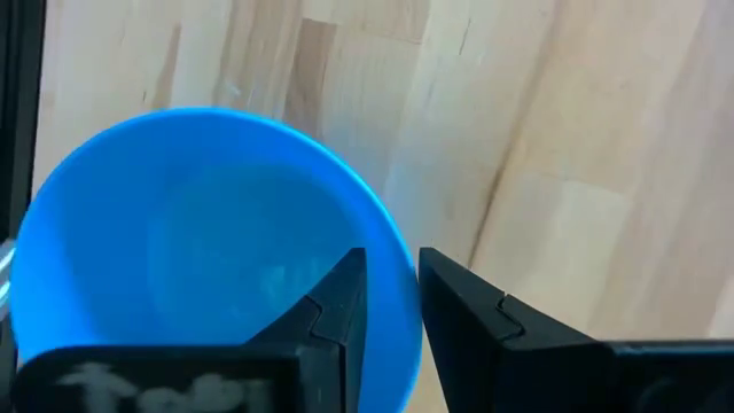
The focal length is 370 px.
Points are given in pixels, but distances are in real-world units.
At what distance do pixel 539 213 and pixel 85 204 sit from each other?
15.3 cm

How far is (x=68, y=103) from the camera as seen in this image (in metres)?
0.146

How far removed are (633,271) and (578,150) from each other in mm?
51

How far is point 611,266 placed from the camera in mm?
140

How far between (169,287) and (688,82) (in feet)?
0.660

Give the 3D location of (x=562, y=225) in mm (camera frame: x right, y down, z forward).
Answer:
(74, 8, 139)

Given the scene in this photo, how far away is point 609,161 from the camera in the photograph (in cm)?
13.4

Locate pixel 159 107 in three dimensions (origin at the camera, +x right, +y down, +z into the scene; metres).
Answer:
(-0.080, -0.038, 0.144)

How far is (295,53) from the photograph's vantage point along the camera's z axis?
13.6cm

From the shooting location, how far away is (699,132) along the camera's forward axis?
130mm

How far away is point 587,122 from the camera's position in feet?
0.433

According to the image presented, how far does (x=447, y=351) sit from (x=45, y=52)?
0.180m

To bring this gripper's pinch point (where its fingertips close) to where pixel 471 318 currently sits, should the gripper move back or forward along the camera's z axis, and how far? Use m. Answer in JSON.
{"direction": "back", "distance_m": 0.041}

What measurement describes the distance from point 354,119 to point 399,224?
0.043 metres

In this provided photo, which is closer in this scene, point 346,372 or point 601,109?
point 346,372

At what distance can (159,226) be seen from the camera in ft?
0.450

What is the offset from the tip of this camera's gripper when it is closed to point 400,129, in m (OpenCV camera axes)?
(0.002, -0.046, 0.028)

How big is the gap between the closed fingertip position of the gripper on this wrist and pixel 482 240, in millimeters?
47

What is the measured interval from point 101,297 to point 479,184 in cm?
13.9

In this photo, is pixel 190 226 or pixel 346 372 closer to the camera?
pixel 346 372

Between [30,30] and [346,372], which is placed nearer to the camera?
[346,372]

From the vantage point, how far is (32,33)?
142 millimetres

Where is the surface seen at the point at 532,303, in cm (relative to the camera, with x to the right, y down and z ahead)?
(6.5, 3.8, 14.5)

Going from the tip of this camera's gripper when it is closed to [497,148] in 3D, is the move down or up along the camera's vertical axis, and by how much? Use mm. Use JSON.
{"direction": "up", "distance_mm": 39}

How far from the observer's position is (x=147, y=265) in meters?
0.138
